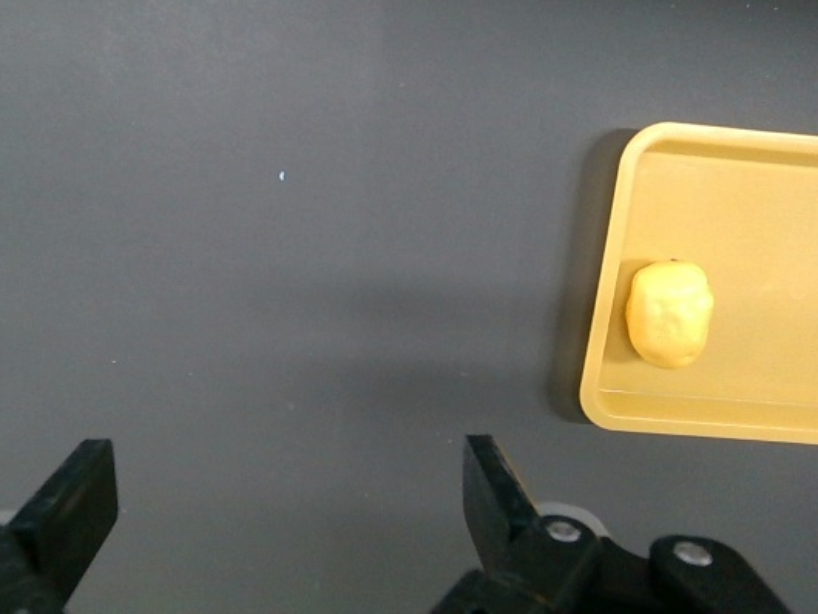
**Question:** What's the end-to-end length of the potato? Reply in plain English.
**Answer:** Somewhere around 8.9 cm.

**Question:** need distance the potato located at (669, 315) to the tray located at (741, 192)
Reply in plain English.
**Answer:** Close to 13.4 cm.

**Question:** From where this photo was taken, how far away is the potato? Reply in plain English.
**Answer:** Its depth is about 47.4 cm.

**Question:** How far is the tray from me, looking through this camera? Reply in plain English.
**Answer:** Maybe 50.6 cm.

